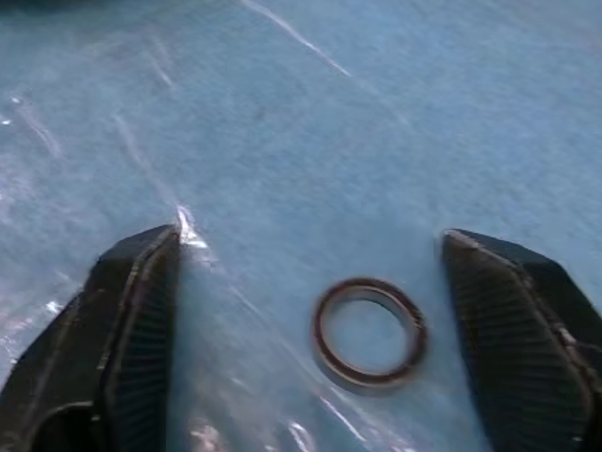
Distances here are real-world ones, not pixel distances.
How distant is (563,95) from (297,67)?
0.228 ft

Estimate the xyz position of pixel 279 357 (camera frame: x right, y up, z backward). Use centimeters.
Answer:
(-0.4, -2.4, -10.0)

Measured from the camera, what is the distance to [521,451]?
0.079 meters

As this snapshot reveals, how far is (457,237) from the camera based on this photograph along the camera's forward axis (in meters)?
0.105

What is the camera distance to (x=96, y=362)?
0.064 metres

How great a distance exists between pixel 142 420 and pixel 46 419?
18mm

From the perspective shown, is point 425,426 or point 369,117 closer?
point 425,426

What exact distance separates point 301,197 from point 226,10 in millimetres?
66

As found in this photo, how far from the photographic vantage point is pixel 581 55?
160 mm

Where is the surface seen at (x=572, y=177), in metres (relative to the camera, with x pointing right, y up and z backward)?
(0.061, 0.011, -0.132)

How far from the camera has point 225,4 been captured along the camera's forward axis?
5.99 inches

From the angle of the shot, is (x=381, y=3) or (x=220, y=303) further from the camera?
(x=381, y=3)

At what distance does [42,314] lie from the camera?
99mm

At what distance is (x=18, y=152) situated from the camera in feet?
0.388

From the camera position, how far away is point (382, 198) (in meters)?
0.121

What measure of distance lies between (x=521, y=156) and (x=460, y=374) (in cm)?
5.8

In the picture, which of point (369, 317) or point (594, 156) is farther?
point (594, 156)

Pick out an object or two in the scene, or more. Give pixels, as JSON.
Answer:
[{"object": "tiny plain black ring", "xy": [369, 334]}]
